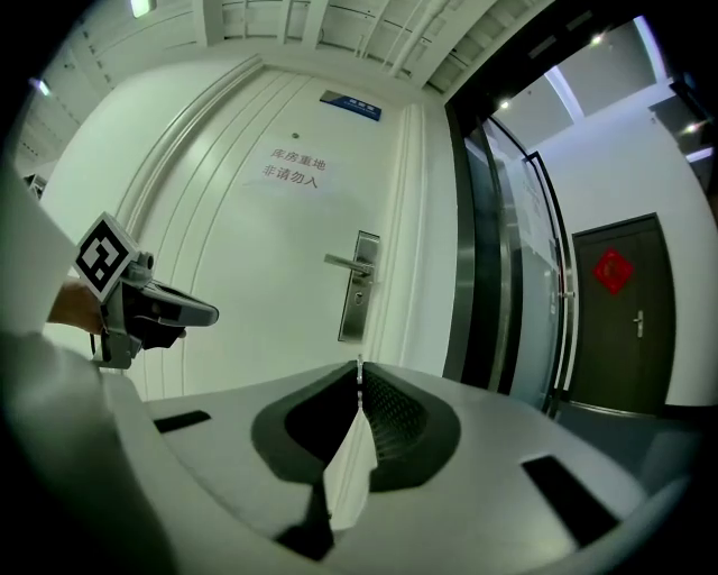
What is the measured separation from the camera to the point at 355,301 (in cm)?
47.2

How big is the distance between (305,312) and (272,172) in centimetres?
44.1

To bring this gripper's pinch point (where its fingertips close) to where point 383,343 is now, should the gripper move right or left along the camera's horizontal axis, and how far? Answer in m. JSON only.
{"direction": "right", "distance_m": 0.070}

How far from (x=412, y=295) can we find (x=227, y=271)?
51.7 cm

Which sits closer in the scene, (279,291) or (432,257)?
(279,291)

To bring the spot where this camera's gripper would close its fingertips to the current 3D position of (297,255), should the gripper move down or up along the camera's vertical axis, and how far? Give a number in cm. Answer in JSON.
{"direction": "up", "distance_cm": 12.9}

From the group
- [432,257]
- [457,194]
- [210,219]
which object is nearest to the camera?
[210,219]

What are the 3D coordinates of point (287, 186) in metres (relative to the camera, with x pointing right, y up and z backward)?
(-0.219, 0.290, -0.449)

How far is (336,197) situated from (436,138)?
66.5 cm

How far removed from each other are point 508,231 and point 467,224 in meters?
0.16

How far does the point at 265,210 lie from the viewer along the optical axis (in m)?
0.42

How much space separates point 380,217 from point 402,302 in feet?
0.93

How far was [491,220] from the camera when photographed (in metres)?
0.52

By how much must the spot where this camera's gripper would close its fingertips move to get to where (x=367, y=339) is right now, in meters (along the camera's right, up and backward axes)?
(0.027, -0.109, -0.364)

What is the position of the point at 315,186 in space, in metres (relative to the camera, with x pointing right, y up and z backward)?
(-0.138, 0.298, -0.476)

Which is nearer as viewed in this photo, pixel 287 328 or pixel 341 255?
pixel 287 328

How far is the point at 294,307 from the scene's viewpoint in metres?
0.43

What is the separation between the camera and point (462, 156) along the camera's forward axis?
2.036 ft

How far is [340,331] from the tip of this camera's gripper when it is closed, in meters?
0.36

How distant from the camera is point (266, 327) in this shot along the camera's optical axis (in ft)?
1.32

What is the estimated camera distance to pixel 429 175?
58.8cm

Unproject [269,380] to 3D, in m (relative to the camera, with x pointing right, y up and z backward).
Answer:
(-0.243, -0.260, -0.388)

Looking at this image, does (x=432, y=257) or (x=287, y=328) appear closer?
(x=287, y=328)

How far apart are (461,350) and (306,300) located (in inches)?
19.90

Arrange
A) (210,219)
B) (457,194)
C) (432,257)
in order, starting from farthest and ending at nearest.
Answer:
(457,194)
(432,257)
(210,219)

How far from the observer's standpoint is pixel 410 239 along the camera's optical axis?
1.652 feet

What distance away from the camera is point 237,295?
386 millimetres
